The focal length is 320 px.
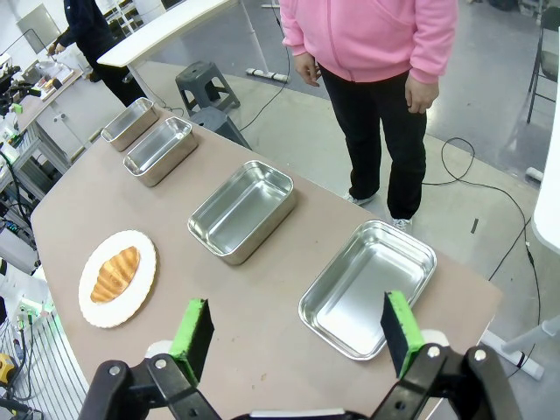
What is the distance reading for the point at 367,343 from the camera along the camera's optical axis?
0.410 m

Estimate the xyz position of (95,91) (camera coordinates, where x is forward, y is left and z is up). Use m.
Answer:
(2.811, 1.987, 1.348)

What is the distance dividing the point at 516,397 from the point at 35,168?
3537 millimetres

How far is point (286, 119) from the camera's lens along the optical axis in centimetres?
218.5

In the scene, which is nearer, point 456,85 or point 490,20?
point 456,85

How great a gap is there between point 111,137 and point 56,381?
770mm

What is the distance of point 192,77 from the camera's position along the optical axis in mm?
2145

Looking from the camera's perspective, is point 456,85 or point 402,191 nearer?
point 402,191

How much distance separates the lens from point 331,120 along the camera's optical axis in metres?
2.044

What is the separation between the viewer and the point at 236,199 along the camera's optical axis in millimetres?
613

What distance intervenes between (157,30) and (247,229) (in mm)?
1775

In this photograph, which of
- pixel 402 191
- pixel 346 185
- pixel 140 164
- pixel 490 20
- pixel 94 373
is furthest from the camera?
pixel 490 20

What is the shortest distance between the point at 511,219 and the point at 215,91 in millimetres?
2247

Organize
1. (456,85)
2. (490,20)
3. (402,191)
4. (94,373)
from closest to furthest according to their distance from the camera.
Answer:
(94,373), (402,191), (456,85), (490,20)

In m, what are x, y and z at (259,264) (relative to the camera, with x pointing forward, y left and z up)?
(0.529, 0.036, -0.081)

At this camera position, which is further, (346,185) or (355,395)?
(346,185)

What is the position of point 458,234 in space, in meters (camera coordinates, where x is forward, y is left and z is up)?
(1.333, -0.844, -0.086)

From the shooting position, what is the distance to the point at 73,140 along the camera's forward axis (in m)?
2.755

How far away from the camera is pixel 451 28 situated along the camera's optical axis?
1.793ft

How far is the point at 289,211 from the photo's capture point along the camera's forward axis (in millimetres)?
556

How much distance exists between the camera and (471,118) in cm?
167.8

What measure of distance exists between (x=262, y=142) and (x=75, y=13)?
1633 millimetres

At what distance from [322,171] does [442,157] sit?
704 millimetres
